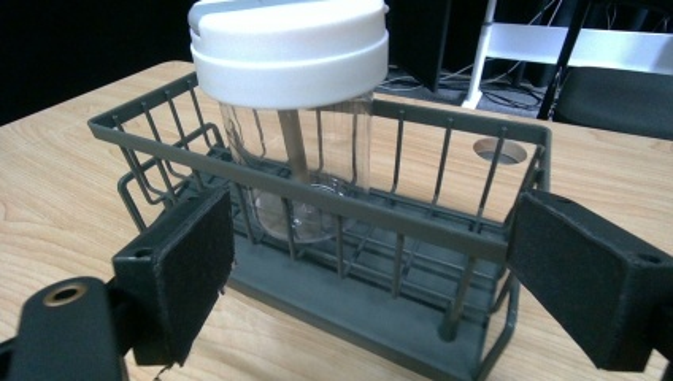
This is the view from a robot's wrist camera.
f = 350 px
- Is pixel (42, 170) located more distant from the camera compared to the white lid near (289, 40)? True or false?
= true
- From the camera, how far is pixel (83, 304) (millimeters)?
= 56
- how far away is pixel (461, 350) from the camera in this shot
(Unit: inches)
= 6.8
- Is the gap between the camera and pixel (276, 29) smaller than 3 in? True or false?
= false
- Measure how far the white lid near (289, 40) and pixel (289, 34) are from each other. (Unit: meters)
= 0.002
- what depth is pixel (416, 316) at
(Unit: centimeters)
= 18.5
